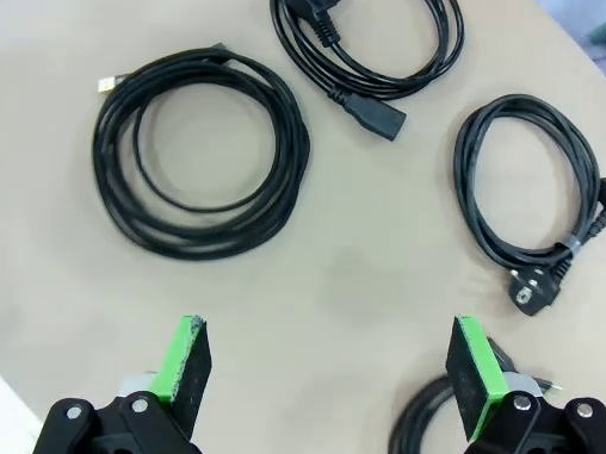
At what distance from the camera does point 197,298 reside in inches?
11.92

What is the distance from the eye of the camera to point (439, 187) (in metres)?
0.321

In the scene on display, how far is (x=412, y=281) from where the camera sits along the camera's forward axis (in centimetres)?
31.5

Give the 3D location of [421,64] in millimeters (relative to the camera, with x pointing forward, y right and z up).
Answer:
(326, 97, 133)

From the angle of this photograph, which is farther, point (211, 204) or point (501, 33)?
point (501, 33)

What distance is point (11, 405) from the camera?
32.9 cm

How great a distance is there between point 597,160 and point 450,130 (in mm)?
161

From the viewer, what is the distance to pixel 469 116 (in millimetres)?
321

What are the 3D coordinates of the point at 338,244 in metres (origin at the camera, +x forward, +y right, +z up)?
(0.313, 0.026, -0.013)

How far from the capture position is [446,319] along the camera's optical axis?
0.316 meters

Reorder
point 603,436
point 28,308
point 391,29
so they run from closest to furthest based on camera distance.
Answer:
point 603,436 → point 28,308 → point 391,29

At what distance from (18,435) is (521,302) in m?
0.484

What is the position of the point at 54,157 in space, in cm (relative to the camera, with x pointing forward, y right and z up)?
(29.9, -19.7, 5.4)

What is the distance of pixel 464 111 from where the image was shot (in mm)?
327

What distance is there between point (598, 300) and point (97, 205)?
0.437 meters

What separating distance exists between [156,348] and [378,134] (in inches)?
9.02

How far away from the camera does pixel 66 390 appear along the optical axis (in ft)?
0.952

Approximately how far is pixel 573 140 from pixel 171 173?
0.338 m

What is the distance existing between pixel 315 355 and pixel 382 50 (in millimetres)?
244

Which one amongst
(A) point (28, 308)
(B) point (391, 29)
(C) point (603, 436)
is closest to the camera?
(C) point (603, 436)

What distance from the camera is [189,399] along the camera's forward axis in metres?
0.111

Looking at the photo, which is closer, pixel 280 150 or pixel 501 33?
pixel 280 150

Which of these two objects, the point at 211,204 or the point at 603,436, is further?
the point at 211,204
